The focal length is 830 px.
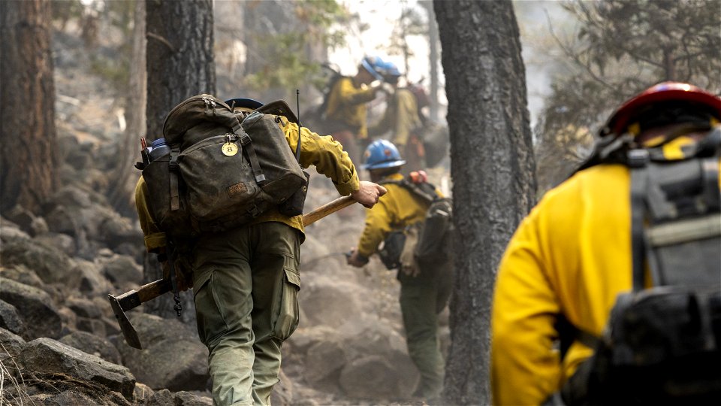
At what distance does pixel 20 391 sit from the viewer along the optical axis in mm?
3955

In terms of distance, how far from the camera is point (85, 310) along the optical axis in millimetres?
7738

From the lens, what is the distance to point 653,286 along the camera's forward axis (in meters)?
2.04

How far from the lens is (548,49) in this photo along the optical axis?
18.7 meters

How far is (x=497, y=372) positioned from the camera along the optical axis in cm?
239

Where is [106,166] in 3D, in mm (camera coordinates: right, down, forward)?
(-4538, -650, 14773)

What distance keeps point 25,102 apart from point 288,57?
5.03 metres

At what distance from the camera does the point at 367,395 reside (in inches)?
339

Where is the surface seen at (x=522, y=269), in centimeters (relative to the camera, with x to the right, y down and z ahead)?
(46, 19, 237)

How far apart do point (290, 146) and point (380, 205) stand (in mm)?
3895

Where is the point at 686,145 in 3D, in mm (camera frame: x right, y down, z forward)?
(876, -154, 2223)

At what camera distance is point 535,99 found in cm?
3152

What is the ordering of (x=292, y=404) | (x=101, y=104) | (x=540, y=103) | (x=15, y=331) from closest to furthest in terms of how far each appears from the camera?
(x=15, y=331) < (x=292, y=404) < (x=101, y=104) < (x=540, y=103)

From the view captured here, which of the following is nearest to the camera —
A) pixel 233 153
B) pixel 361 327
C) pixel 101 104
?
pixel 233 153

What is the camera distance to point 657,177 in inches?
84.7

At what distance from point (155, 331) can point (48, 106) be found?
21.9ft

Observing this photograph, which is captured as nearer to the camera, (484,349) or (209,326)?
(209,326)

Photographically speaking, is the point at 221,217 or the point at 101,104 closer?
the point at 221,217

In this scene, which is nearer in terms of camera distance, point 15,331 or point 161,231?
point 161,231

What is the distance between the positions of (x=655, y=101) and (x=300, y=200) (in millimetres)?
2377

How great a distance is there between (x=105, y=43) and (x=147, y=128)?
59.3 ft

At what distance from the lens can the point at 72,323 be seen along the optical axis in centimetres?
746

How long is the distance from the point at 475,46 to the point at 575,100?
13.4 ft
